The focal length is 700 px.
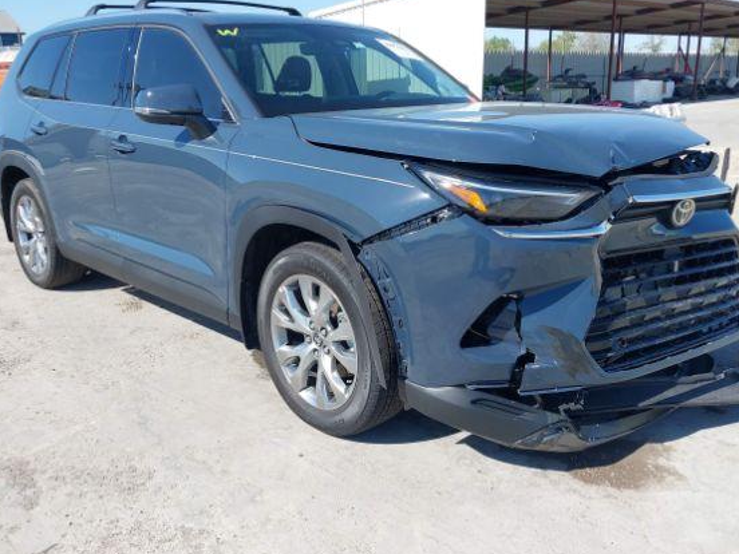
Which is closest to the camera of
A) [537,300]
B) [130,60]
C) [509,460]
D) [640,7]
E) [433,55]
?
[537,300]

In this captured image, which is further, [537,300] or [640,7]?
[640,7]

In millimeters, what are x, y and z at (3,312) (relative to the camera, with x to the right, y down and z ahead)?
(-2623, 254, 4980)

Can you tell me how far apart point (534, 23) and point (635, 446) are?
36.4 meters

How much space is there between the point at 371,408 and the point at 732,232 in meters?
1.73

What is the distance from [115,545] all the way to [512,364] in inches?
61.4

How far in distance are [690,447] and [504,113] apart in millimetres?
1697

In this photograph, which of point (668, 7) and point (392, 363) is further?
point (668, 7)

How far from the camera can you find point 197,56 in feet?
11.9

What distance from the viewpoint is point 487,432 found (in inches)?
103

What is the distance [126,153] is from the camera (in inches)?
158

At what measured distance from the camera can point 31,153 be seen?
16.5ft

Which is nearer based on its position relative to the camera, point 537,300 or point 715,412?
point 537,300

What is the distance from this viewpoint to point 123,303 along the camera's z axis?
5.16 m

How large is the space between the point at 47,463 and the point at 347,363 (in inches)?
54.4

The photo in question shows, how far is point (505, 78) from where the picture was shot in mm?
31579

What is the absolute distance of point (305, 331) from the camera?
316 centimetres

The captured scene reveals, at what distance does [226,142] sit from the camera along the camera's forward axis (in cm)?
338

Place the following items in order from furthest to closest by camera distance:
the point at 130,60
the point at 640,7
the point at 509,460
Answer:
the point at 640,7 → the point at 130,60 → the point at 509,460

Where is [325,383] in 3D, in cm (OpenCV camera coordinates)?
(-20, 48, 317)

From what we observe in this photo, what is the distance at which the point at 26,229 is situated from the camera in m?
5.49

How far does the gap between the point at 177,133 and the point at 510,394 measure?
7.25 ft

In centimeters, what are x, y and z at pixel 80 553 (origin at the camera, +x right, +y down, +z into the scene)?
(-102, 97, 247)
